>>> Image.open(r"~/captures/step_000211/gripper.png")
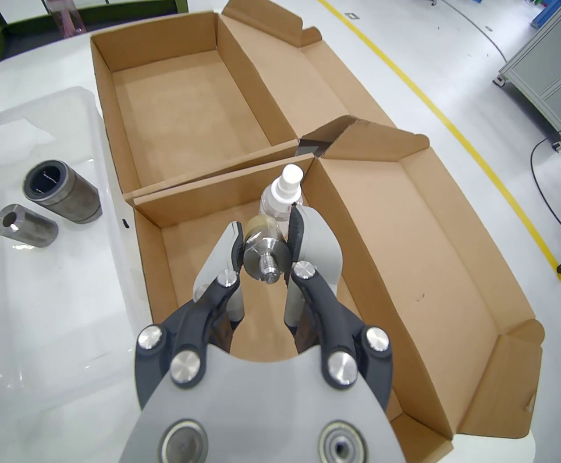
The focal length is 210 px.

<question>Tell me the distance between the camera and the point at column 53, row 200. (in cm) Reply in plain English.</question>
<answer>The range from the camera to the point at column 53, row 200 is 21.0 centimeters.</answer>
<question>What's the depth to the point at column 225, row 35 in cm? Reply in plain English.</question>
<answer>Relative to the camera, the point at column 225, row 35 sits at a depth of 35.2 centimeters.</answer>
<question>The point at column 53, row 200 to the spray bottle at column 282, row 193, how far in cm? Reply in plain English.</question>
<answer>In the real scene, the point at column 53, row 200 and the spray bottle at column 282, row 193 are separated by 24.4 centimeters, point to point.</answer>
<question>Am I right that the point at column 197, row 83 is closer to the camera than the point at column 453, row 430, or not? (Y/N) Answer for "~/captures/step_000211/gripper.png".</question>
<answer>N</answer>
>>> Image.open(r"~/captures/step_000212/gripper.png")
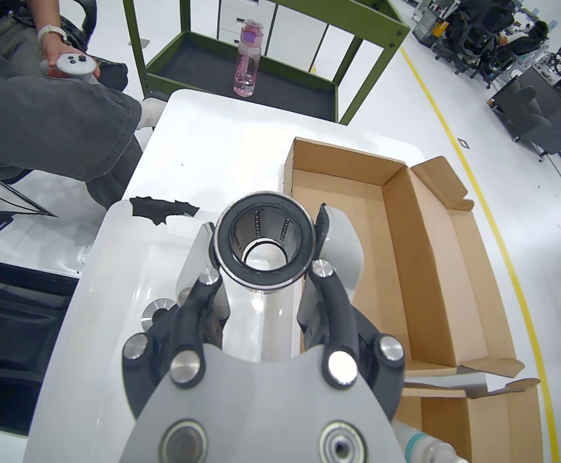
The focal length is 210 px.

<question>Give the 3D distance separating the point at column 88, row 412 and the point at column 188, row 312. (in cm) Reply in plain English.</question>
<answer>Measured in 3D, the distance from the point at column 88, row 412 to the point at column 188, row 312 is 26.7 centimeters.</answer>
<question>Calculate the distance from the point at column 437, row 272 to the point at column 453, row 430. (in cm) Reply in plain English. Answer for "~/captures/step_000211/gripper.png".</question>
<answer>The distance from the point at column 437, row 272 to the point at column 453, row 430 is 17.0 centimeters.</answer>
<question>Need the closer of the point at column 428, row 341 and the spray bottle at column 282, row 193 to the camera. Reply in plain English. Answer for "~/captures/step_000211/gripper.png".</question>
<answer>Between the point at column 428, row 341 and the spray bottle at column 282, row 193, the one that comes first in depth is the spray bottle at column 282, row 193.</answer>
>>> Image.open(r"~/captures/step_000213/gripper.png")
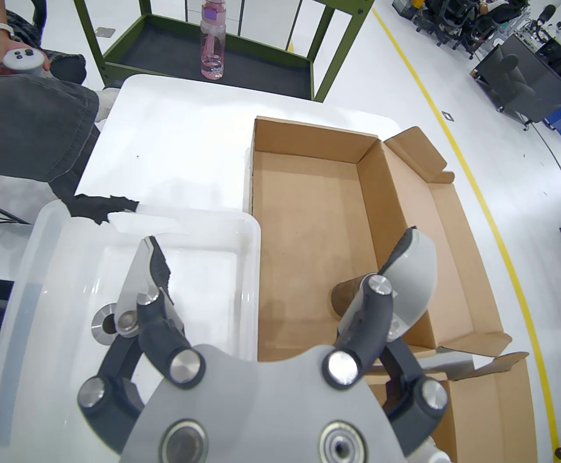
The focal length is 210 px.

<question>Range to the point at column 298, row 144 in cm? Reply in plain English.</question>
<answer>The point at column 298, row 144 lies at roughly 35.9 centimeters from the camera.</answer>
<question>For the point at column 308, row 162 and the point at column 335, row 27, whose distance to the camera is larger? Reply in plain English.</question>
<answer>Looking at the point at column 308, row 162 and the point at column 335, row 27, the one further back is the point at column 335, row 27.</answer>
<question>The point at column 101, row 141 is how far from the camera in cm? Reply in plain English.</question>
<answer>The distance between the camera and the point at column 101, row 141 comes out to 32.3 centimeters.</answer>
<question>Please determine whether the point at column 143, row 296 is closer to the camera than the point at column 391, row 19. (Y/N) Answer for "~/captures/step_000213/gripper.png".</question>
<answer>Y</answer>
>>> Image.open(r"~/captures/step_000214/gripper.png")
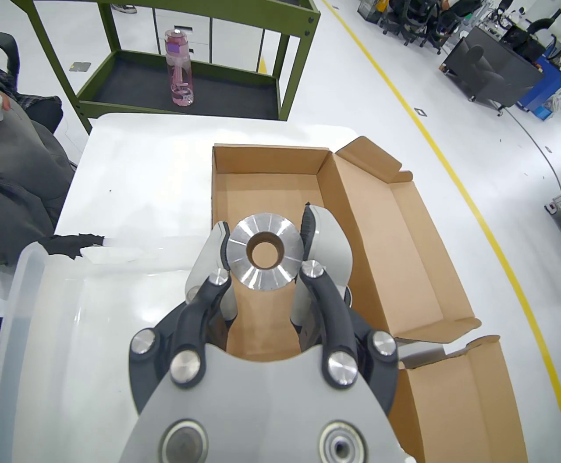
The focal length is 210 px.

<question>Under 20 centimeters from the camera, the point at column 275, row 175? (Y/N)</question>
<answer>N</answer>
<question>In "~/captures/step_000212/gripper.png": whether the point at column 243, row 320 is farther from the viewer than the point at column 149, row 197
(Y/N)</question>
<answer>Y</answer>
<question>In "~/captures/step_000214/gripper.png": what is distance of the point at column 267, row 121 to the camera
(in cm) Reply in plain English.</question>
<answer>The point at column 267, row 121 sits 49.4 centimeters from the camera.</answer>
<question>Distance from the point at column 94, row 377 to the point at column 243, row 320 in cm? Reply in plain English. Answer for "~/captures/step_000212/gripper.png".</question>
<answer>The point at column 243, row 320 and the point at column 94, row 377 are 17.2 centimeters apart.</answer>
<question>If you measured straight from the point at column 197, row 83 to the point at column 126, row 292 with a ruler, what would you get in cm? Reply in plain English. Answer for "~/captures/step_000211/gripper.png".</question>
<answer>Between the point at column 197, row 83 and the point at column 126, row 292, the distance is 37.2 centimeters.</answer>
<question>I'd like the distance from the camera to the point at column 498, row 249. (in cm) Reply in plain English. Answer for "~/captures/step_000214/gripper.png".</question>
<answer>Relative to the camera, the point at column 498, row 249 sits at a depth of 132.0 centimeters.</answer>
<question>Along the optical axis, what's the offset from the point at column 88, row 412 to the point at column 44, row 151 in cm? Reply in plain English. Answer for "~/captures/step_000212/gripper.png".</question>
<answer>Relative to the point at column 88, row 412, the point at column 44, row 151 is further back by 16.1 centimeters.</answer>
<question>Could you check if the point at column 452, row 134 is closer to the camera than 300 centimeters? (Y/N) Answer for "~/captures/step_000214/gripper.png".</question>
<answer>Y</answer>
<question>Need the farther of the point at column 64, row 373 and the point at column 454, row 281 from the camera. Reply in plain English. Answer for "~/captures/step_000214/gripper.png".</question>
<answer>Comparing how far the point at column 64, row 373 and the point at column 454, row 281 are from the camera, the farther is the point at column 454, row 281.</answer>
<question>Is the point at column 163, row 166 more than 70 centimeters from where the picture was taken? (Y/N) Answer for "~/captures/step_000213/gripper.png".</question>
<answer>N</answer>
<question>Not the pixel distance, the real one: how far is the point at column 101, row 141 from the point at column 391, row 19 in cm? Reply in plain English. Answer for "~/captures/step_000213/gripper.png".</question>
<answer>Between the point at column 101, row 141 and the point at column 391, row 19, the distance is 405.0 centimeters.</answer>
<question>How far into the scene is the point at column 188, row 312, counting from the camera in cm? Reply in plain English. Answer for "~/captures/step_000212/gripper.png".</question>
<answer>Seen from the camera, the point at column 188, row 312 lies at a depth of 7.3 centimeters.</answer>
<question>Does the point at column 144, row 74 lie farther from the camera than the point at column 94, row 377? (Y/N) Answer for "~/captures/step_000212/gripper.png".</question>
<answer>Y</answer>
